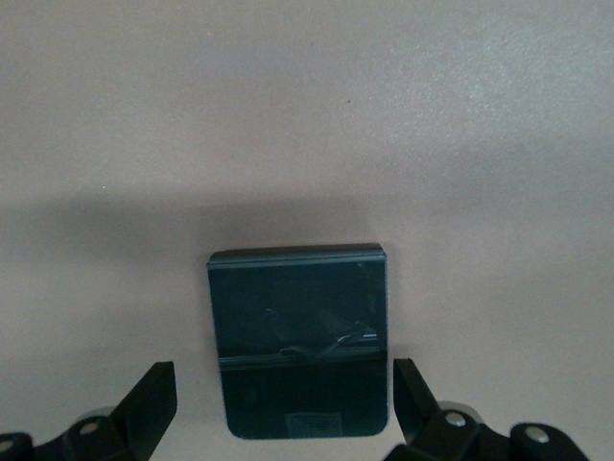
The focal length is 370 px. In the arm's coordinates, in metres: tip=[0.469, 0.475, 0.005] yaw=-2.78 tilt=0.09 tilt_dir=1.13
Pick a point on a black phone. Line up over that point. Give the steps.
Black phone: at (297, 327)
Spot straight below the gripper: (284, 367)
Error right in the picture ~ 0.007 m
Error up in the picture ~ 0.025 m
Picture right, in the arm's axes = (cos(yaw), sin(yaw)) = (cos(-2.78), sin(-2.78)) = (-0.935, -0.354)
Picture up, in the arm's axes = (-sin(yaw), cos(yaw)) = (0.354, -0.935)
Move = error right * picture right + error up * picture up = 0.007 * (-0.935, -0.354) + 0.025 * (0.354, -0.935) = (0.002, -0.026) m
Goal = tip + move = (0.469, 0.475) + (0.002, -0.026) = (0.471, 0.449) m
Length of the move = sqrt(0.002**2 + (-0.026)**2) = 0.026 m
Lined up before moving (within 0.02 m)? 0.026 >= 0.02, so no
